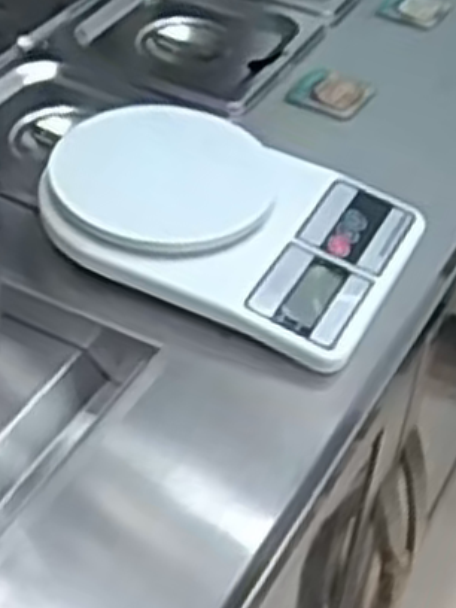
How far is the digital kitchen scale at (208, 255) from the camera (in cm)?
67.8
